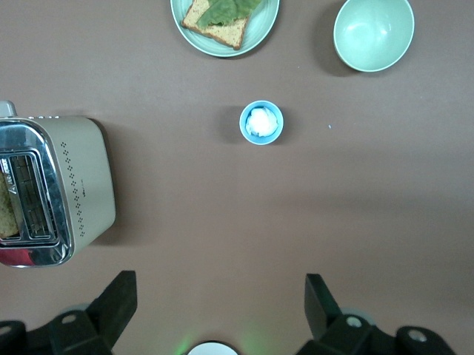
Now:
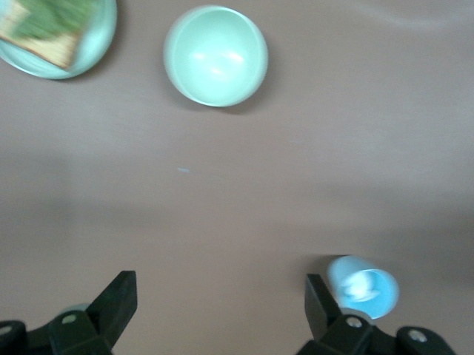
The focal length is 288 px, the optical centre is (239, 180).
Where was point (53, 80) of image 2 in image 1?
[225, 58]
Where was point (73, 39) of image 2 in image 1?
[245, 22]
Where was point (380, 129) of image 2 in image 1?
out of view
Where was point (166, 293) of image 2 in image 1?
[313, 226]
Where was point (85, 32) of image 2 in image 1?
[252, 15]
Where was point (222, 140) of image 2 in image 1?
[363, 100]
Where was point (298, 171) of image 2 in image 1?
[425, 122]
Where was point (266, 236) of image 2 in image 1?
[396, 177]
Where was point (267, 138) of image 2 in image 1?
[401, 96]
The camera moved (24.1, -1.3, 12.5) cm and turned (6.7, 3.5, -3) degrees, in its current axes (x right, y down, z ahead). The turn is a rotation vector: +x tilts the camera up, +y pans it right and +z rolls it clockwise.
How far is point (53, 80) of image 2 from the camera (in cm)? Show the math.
Match in image 1: (225, 58)
Lens distortion: small
Corrected for the turn = (225, 58) rotated by (-6.7, -3.5, 3) degrees = (214, 95)
Disparity in x = 214 - 53 = 161 px
Pixels from centre = 214 - 239 = -25 px
Depth = (focal length * move right - pixels from centre * move ahead) / disparity = (288 * 24.1 - (-25) * 12.5) / 161 = (6940.8 - (-312.5)) / 161 = 7253.3 / 161 = 45.1 cm
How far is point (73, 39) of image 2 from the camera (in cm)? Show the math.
Match in image 1: (245, 22)
Lens distortion: small
Corrected for the turn = (245, 22) rotated by (-6.7, -3.5, 3) degrees = (235, 63)
Disparity in x = 235 - 73 = 162 px
Pixels from centre = 235 - 239 = -4 px
Depth = (focal length * move right - pixels from centre * move ahead) / disparity = (288 * 24.1 - (-4) * 12.5) / 162 = (6940.8 - (-50)) / 162 = 6990.8 / 162 = 43.2 cm
